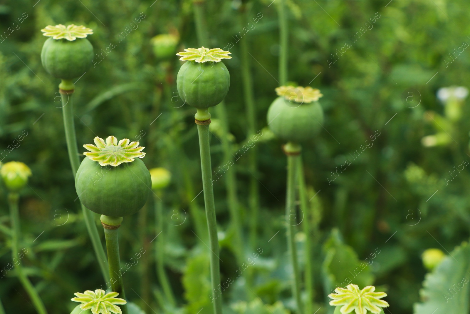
<question>The green poppy seed pod near x=114, y=177 and the broad green leaf near x=343, y=266: how much farther off is the second one in cm? A rough figure will do.</question>
<answer>~24 centimetres.</answer>
<question>Can you tell how far the blurred green stem near x=251, y=130 is from the camera in cm? A rough figure will do.</question>
<answer>~74 centimetres.</answer>
<question>distance camera the surface at x=387, y=207
In cm, please. A rough figure will do.</question>
<answer>~88 centimetres.</answer>
<question>What's the distance from my viewpoint to the surface at x=65, y=45 in cm? A rough figure will do.</question>
<answer>~49 centimetres.</answer>
